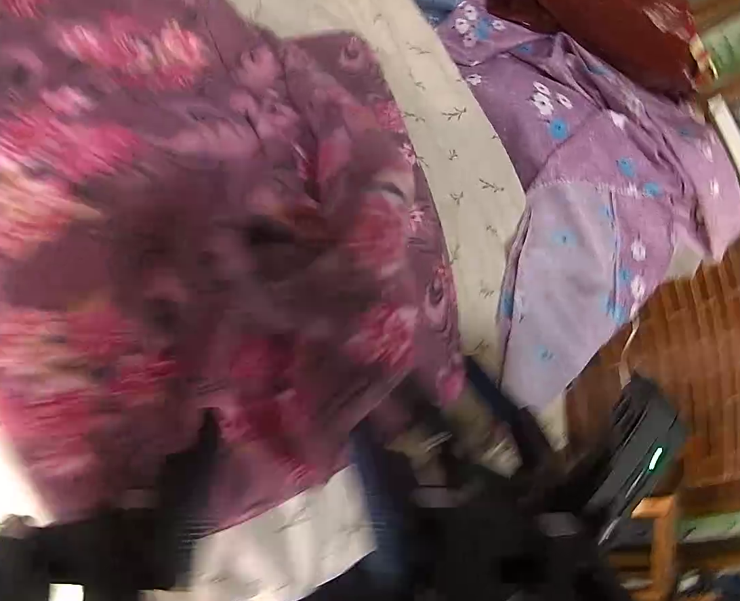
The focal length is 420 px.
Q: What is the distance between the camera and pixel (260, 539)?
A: 18.7 centimeters.
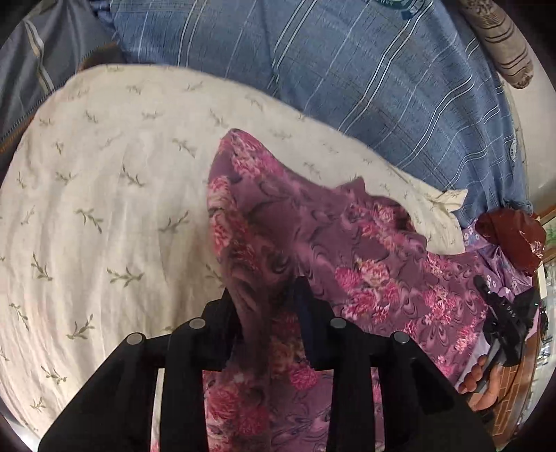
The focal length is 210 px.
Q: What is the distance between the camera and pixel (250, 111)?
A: 20.4 centimeters.
